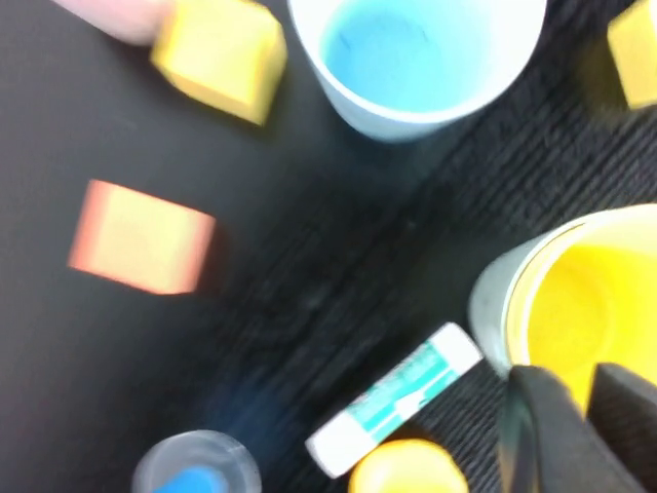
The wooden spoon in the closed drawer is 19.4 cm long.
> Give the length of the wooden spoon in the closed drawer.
19.4 cm
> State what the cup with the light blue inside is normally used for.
It is normally used for holding drinks.
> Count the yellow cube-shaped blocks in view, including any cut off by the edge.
There are two yellow cube-shaped blocks.
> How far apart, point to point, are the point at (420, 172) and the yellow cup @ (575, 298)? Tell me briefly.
My estimate is 9 centimeters.
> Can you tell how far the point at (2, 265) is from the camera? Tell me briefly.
28 centimeters.
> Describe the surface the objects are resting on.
A dark, streaky, textured surface
